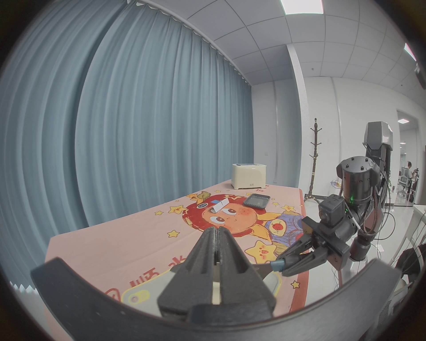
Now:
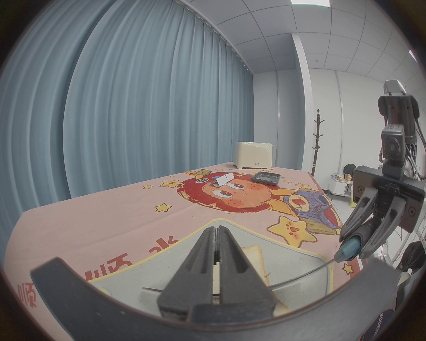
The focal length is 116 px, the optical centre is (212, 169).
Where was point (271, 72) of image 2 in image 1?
[269, 82]
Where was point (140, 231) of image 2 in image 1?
[160, 252]
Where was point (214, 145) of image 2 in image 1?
[215, 160]
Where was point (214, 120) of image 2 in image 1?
[214, 136]
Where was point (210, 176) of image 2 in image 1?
[209, 200]
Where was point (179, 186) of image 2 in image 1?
[184, 212]
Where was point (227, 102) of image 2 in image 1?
[226, 117]
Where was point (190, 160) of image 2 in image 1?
[192, 177]
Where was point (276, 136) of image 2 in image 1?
[276, 146]
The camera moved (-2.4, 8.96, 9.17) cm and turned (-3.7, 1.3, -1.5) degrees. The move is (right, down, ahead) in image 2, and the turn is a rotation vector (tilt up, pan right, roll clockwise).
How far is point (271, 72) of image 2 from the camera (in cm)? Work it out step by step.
In image 1: (269, 82)
Lens distortion: too large to triangulate
Depth ≈ 216.6 cm
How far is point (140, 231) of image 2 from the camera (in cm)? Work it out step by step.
In image 1: (160, 252)
Lens distortion: too large to triangulate
Depth ≈ 15.5 cm
